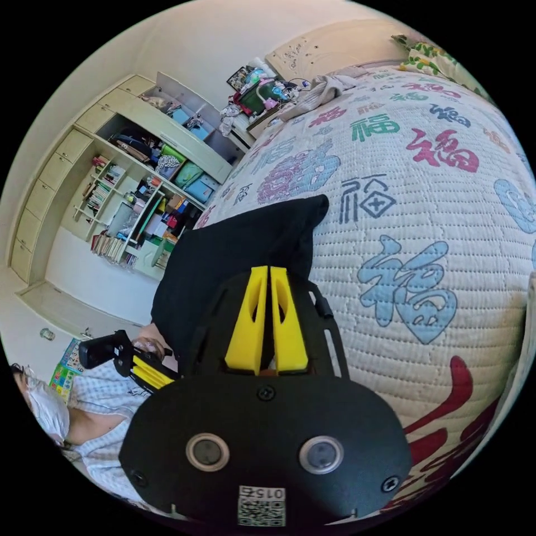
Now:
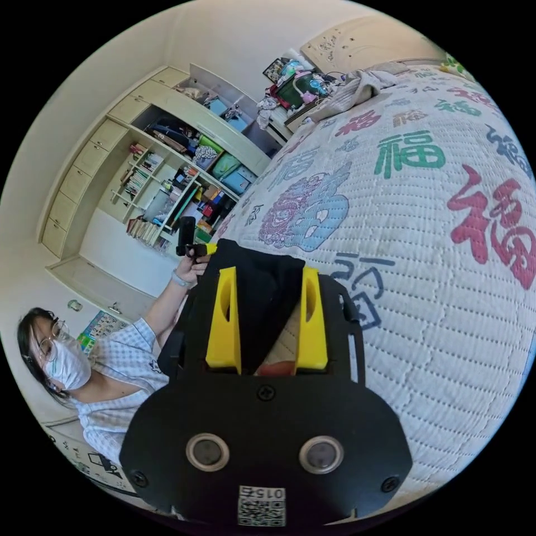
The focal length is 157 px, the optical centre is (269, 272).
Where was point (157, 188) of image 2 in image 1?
[120, 202]
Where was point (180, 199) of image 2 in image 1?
[144, 211]
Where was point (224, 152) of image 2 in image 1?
[187, 161]
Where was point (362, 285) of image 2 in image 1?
[370, 189]
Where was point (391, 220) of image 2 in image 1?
[373, 158]
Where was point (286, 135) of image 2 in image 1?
[248, 140]
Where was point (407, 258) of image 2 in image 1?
[393, 171]
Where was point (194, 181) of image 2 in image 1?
[157, 191]
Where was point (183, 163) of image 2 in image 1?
[146, 173]
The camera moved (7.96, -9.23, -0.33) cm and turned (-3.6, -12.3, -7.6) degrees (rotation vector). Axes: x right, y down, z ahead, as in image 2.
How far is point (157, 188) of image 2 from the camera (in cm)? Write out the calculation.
Same point in image 1: (120, 202)
Lens distortion: too large to triangulate
Depth ≈ 191.0 cm
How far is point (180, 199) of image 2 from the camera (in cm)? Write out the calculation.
Same point in image 1: (144, 211)
Lens distortion: too large to triangulate
Depth ≈ 174.0 cm
